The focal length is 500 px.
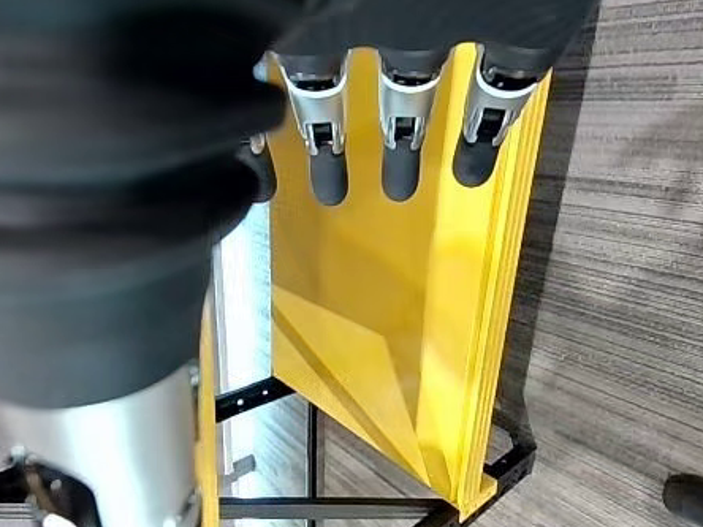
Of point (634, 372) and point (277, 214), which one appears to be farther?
point (277, 214)

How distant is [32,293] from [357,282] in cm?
61.3

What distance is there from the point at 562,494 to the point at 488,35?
74.6 cm

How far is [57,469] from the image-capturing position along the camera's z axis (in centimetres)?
8.0

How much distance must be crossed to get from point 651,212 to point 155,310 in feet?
1.991

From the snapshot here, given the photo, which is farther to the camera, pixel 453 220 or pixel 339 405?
pixel 339 405

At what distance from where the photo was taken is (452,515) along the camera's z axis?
597 mm

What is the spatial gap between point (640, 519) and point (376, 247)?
47.4cm

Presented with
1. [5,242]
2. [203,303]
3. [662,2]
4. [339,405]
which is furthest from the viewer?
[339,405]

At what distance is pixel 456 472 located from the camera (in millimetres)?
587

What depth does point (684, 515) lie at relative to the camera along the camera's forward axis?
549mm

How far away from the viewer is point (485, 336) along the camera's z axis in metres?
0.527

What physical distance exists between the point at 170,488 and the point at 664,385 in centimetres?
62.4

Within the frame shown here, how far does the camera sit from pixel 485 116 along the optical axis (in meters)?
0.137

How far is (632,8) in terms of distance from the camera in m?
0.532

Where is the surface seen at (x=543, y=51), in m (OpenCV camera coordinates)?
(0.036, -0.039, 0.091)

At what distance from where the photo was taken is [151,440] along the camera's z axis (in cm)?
8.1

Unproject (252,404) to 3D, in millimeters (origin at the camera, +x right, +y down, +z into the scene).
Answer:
(-161, 231, 826)

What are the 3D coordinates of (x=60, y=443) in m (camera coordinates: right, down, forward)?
(-0.043, 0.027, 0.076)

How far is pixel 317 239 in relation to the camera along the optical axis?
28.57 inches

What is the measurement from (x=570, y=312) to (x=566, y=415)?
0.469 ft

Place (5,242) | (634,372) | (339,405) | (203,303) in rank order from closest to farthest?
(5,242)
(203,303)
(634,372)
(339,405)

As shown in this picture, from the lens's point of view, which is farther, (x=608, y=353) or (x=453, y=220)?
(x=608, y=353)
